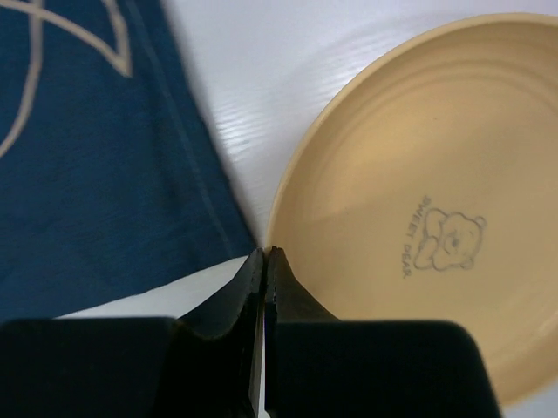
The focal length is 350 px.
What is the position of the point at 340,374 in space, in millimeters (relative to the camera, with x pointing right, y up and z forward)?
(5, -15, 31)

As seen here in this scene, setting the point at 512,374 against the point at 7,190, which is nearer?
the point at 512,374

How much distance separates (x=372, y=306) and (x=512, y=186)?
94 mm

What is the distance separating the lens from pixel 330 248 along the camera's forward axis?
0.569ft

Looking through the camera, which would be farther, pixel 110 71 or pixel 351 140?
pixel 110 71

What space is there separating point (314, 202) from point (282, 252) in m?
0.037

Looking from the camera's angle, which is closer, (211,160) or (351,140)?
(351,140)

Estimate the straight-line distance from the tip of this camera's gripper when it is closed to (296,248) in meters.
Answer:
0.021

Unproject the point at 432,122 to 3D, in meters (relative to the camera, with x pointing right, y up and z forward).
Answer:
(0.070, 0.041, 0.159)

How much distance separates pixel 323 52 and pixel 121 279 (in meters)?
0.191

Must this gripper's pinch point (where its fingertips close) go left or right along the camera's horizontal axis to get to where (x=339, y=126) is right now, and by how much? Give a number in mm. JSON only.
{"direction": "right", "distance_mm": 31}

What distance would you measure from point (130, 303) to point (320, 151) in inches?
6.87

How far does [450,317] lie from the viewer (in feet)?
0.629

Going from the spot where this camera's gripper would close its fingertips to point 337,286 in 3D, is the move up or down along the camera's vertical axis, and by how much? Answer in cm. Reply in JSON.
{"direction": "down", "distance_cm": 2.0}

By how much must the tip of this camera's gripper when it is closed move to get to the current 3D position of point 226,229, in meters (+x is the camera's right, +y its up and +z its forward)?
(-0.028, 0.008, 0.062)

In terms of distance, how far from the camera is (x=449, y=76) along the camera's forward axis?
14.9 centimetres

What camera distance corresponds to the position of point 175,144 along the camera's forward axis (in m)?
0.201

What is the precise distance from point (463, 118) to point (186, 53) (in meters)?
0.146

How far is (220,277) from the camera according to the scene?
22.3 centimetres

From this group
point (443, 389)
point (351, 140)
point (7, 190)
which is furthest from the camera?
point (7, 190)

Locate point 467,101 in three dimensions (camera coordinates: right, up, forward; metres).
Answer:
(0.085, 0.050, 0.156)

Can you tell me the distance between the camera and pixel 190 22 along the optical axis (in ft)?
0.599

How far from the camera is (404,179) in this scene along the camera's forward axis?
0.553 ft

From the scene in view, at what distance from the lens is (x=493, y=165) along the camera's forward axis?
16.9 centimetres

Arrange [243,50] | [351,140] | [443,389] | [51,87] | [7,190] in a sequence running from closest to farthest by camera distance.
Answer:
[443,389], [351,140], [243,50], [51,87], [7,190]

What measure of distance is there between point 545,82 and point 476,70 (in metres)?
0.033

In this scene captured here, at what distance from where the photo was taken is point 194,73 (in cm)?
18.9
